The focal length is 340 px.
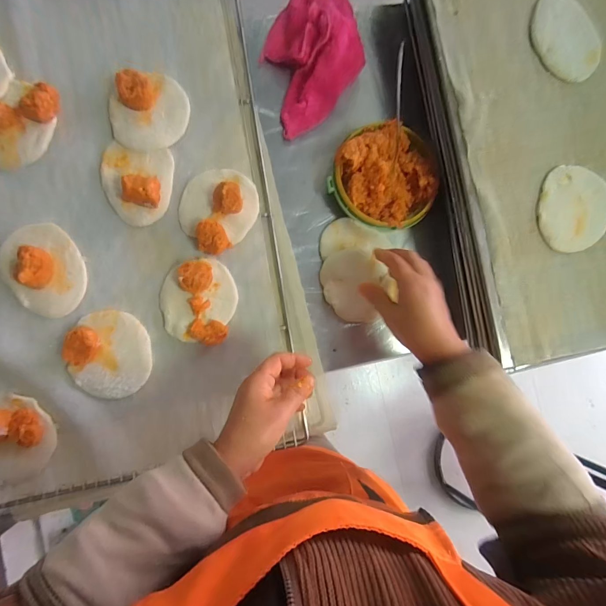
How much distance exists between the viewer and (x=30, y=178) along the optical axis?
405mm

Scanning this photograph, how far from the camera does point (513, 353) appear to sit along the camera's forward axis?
398 mm

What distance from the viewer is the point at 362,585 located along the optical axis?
0.170m

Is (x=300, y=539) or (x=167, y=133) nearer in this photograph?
(x=300, y=539)

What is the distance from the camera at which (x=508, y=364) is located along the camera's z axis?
0.396 meters

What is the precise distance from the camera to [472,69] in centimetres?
42.1

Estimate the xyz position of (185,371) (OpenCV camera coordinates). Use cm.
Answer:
(-14.1, 8.4, 39.9)

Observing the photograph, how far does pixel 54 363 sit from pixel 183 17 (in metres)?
0.457

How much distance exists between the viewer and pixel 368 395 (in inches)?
48.14

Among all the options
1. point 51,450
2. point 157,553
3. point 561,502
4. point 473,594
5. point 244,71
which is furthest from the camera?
point 244,71

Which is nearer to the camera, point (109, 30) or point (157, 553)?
point (157, 553)

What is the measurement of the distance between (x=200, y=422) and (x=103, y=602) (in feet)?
0.625

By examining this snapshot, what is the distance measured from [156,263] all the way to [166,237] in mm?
35

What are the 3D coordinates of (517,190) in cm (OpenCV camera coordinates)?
(25.9, -13.4, 41.9)

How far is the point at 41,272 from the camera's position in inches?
14.63

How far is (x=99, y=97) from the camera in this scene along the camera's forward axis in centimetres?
42.0

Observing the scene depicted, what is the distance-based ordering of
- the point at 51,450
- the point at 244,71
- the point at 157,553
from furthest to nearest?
the point at 244,71
the point at 51,450
the point at 157,553

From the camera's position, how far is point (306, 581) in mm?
165

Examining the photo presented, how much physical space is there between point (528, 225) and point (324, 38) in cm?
34.0

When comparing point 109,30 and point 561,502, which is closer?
point 561,502

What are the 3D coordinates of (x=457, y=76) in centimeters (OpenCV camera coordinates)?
(18.2, -26.6, 41.7)

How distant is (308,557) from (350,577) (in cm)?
2.4

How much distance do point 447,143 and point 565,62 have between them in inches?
6.43
